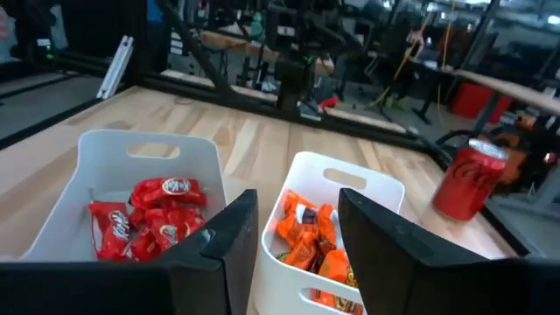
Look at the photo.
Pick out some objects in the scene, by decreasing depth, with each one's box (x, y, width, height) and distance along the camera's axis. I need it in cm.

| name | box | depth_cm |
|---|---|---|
| red plastic bin | [451, 83, 61, 40] | 425.3 |
| red soda can | [432, 139, 76, 82] | 41.0 |
| orange candy packet | [276, 191, 43, 57] | 34.3 |
| white plastic bin | [21, 130, 206, 132] | 32.0 |
| orange candy packet | [317, 204, 27, 51] | 28.9 |
| red candy packet | [130, 178, 76, 32] | 28.4 |
| red candy packet | [184, 207, 22, 30] | 28.3 |
| orange candy packet | [283, 232, 35, 38] | 28.2 |
| red candy packet | [129, 207, 16, 22] | 28.2 |
| red candy packet | [88, 201, 42, 60] | 27.5 |
| orange candy packet | [312, 249, 51, 66] | 26.0 |
| red candy packet | [145, 209, 39, 42] | 25.9 |
| red candy packet | [130, 226, 31, 35] | 24.9 |
| white plastic bin | [254, 152, 150, 163] | 21.7 |

